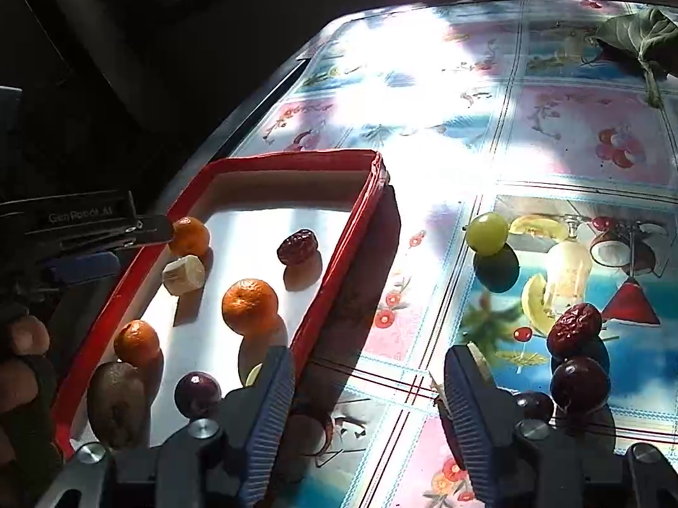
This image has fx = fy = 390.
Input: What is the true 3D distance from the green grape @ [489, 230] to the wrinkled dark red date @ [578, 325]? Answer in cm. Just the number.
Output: 7.5
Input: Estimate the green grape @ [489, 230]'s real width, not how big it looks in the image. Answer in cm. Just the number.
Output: 2.3
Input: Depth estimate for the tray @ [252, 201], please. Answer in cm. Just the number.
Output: 33.8
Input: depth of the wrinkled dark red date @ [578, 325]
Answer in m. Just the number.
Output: 0.159
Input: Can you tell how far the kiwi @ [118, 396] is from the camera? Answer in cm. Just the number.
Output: 20.5
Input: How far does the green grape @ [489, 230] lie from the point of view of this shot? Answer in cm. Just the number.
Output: 21.1
